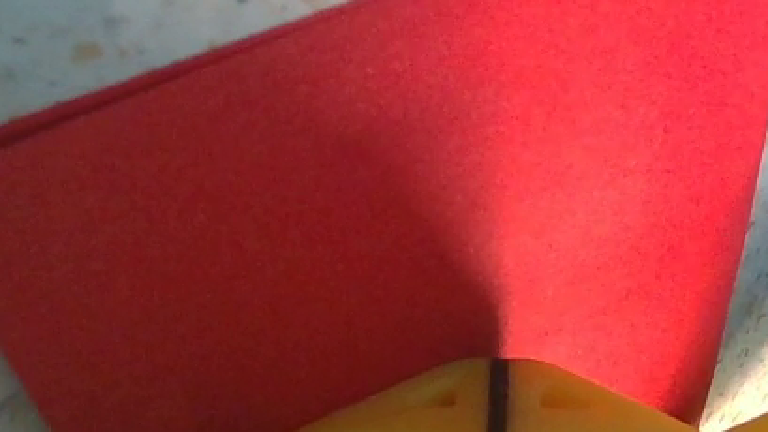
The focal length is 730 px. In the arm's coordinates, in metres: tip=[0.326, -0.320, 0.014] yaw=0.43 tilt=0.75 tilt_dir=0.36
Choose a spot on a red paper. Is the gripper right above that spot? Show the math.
Red paper: pixel (494, 154)
Going straight down, the gripper lands at: (498, 399)
Offset right in the image ≈ 0.000 m
Offset up in the image ≈ 0.036 m
Image right, in the arm's axes = (cos(yaw), sin(yaw)) = (cos(0.43), sin(0.43)) = (0.909, 0.417)
Image up, in the arm's axes = (-sin(yaw), cos(yaw)) = (-0.417, 0.909)
Move = offset right × image right + offset up × image up = 0.000 × (0.909, 0.417) + 0.036 × (-0.417, 0.909) = (-0.015, 0.033) m
Target = tip + move = (0.326, -0.320) + (-0.015, 0.033) = (0.311, -0.287) m
Distance to move = √((-0.015)² + 0.033²) = 0.036 m
Lined up (within 0.02 m)? 0.036 ≥ 0.02, so no
